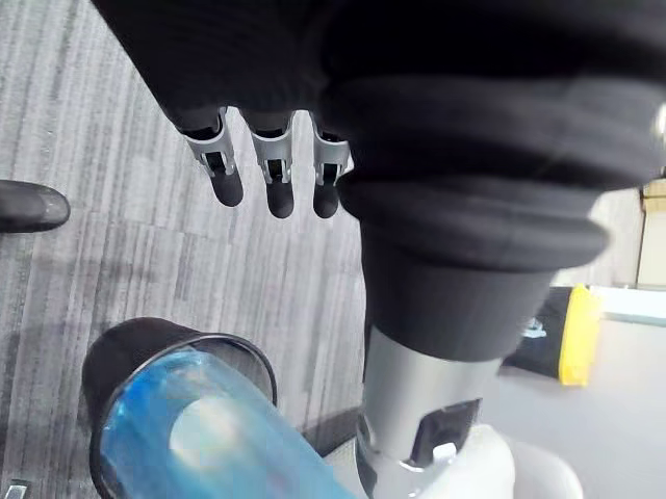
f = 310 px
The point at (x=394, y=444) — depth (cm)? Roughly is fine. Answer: 9cm
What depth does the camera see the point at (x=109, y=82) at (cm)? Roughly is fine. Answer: 47cm
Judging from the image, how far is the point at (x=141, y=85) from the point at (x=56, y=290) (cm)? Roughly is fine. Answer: 34cm
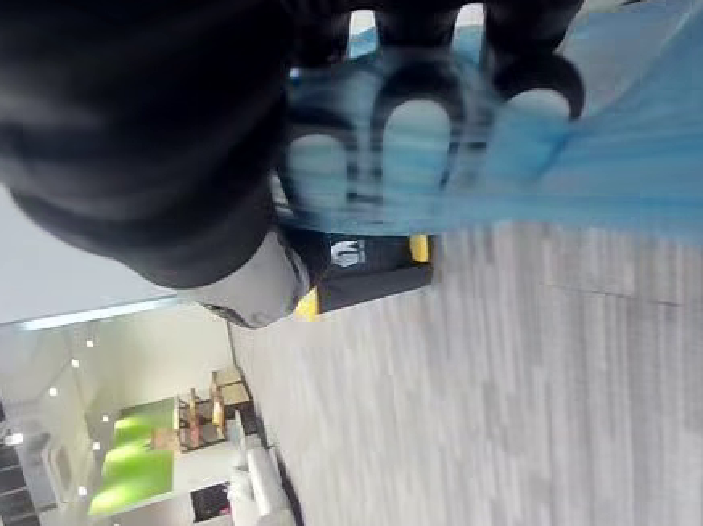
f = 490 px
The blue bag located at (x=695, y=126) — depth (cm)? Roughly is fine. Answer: 8cm
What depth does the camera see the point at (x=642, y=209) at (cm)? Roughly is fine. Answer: 8cm
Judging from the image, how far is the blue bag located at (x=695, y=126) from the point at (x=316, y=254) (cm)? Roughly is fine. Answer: 8cm
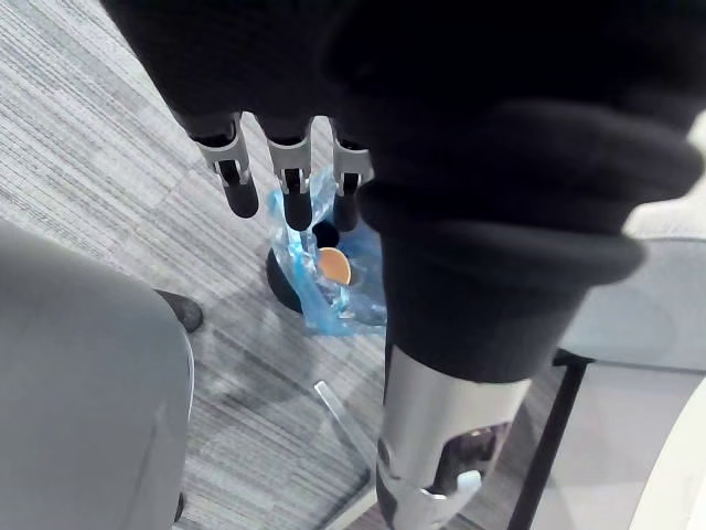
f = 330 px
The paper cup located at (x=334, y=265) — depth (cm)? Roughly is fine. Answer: 59cm
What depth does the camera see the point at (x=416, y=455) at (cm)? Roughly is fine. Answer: 9cm
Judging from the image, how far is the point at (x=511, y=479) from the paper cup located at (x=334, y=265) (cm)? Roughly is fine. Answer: 74cm
